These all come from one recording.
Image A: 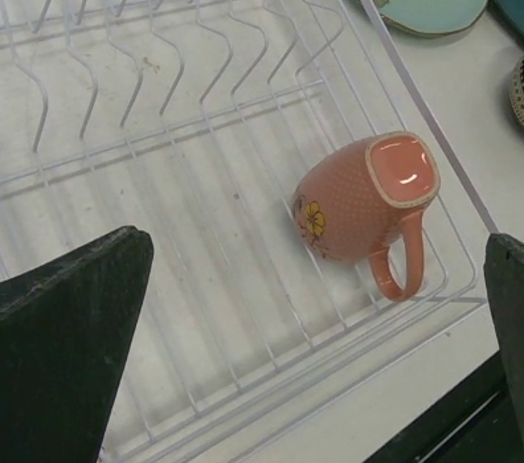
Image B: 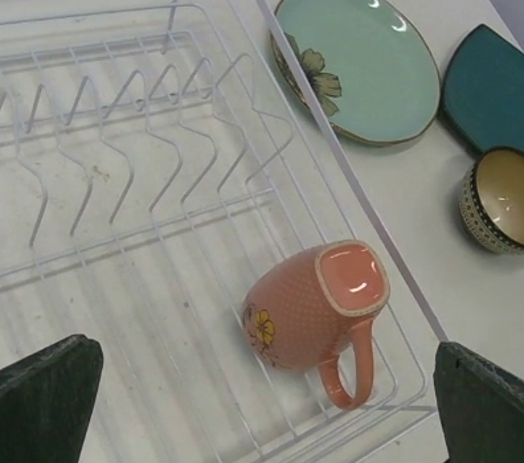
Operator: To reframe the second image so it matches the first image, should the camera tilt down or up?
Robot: down
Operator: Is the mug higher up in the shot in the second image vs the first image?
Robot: no
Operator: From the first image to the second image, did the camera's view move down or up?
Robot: up
